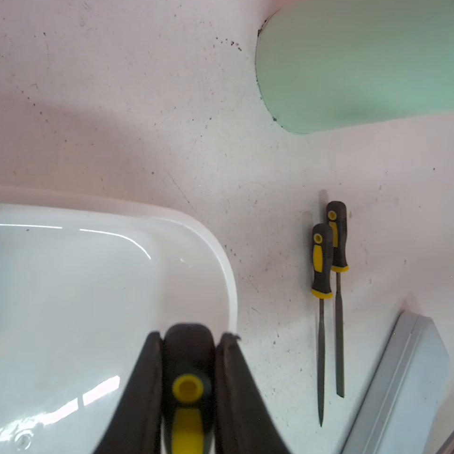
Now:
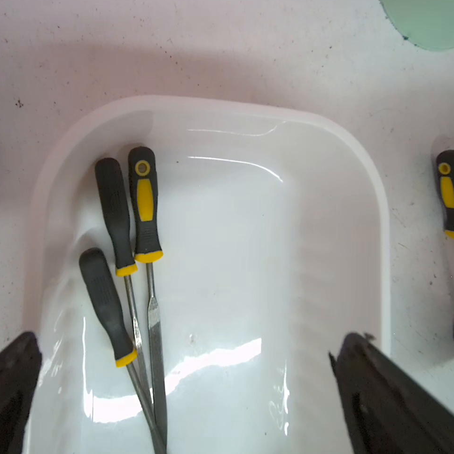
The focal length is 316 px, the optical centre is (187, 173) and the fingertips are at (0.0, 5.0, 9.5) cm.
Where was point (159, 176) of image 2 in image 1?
out of view
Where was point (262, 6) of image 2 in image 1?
[147, 67]
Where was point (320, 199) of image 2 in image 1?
[181, 279]
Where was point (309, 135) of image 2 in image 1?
[171, 227]
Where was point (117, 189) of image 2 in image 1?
out of view
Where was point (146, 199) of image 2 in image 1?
out of view
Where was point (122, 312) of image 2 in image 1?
out of view
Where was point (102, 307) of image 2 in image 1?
out of view
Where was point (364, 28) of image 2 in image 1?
[242, 105]
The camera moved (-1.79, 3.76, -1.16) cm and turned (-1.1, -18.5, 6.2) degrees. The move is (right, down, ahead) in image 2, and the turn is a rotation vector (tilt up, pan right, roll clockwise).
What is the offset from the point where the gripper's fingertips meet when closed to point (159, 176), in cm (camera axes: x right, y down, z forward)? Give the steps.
Same point in image 1: out of view, so can't triangulate
Estimated depth ≈ 19.6 cm
Right of the camera = (x - centre x) * depth / focal length = (159 - 187) * 19.6 / 316 = -1.7 cm
Down from the camera = (y - centre y) * depth / focal length = (176 - 173) * 19.6 / 316 = 0.2 cm
Offset = (right, down, depth) - fingertips = (-1.7, 0.2, 19.6) - (0.0, 5.0, 9.5) = (-1.7, -4.8, 10.1) cm
Between the fingers? no
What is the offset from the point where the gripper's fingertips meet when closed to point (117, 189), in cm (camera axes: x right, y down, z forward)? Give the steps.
Same point in image 1: out of view, so can't triangulate
Estimated depth ≈ 17.5 cm
Right of the camera = (x - centre x) * depth / focal length = (117 - 187) * 17.5 / 316 = -3.9 cm
Down from the camera = (y - centre y) * depth / focal length = (189 - 173) * 17.5 / 316 = 0.9 cm
Offset = (right, down, depth) - fingertips = (-3.9, 0.9, 17.5) - (0.0, 5.0, 9.5) = (-3.9, -4.1, 8.0) cm
Between the fingers? no
